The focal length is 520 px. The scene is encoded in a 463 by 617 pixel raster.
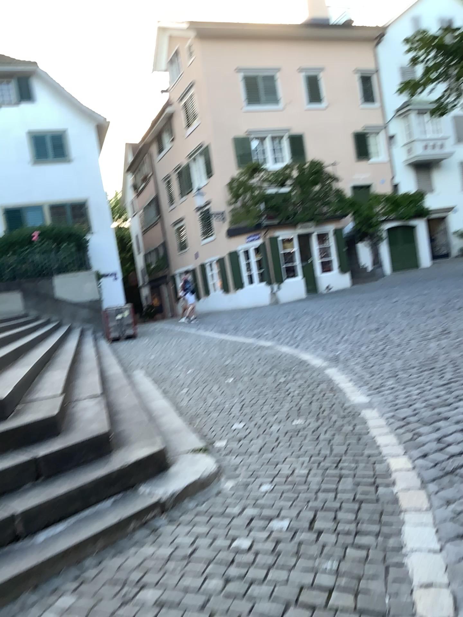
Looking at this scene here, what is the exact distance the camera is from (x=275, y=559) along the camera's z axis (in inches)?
90.7

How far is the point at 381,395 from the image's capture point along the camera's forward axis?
4719mm

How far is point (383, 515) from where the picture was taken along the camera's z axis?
2604 mm

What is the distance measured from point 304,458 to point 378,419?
918 millimetres

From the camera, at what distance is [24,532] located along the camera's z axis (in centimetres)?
264

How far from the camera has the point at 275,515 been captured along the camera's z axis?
2725 mm

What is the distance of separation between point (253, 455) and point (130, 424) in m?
1.11

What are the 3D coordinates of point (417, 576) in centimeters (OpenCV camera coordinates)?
(75, 111, 208)

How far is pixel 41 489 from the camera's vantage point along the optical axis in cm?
289

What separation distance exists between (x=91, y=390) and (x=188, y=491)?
204cm

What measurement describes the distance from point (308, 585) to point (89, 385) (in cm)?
336

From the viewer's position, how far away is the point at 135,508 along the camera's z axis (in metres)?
2.83

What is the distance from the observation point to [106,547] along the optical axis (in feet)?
8.54

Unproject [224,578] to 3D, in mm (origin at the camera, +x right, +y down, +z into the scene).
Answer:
(-26, 1185, 2209)

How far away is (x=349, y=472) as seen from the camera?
125 inches

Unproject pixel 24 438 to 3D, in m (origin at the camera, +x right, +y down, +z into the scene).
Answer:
(-1.34, 0.89, 3.36)
